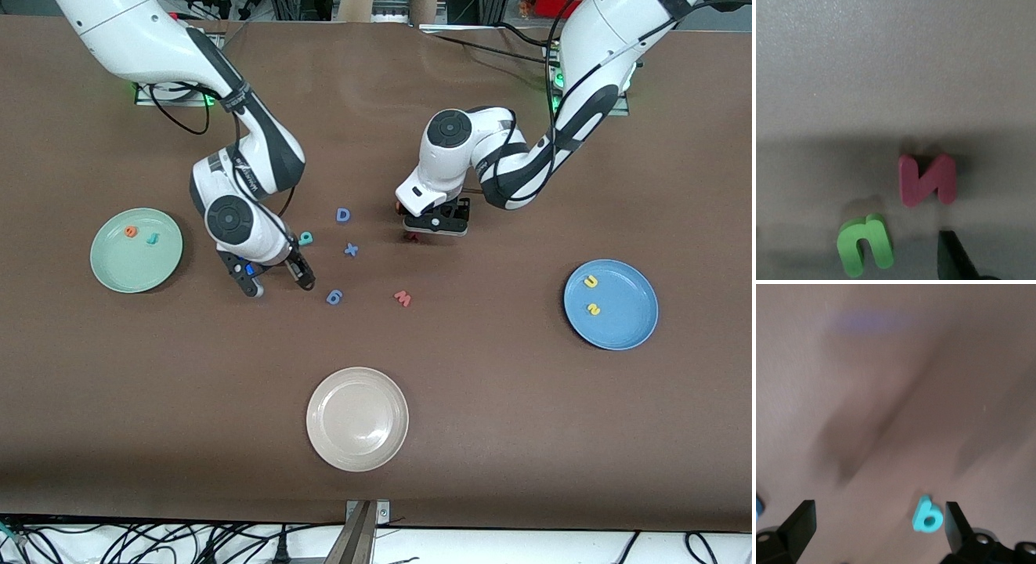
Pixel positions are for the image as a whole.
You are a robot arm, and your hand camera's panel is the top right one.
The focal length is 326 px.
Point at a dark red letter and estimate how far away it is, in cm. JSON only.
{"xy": [928, 178], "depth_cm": 14.5}
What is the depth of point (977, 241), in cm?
15.7
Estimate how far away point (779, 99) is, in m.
0.15
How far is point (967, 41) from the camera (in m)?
0.15
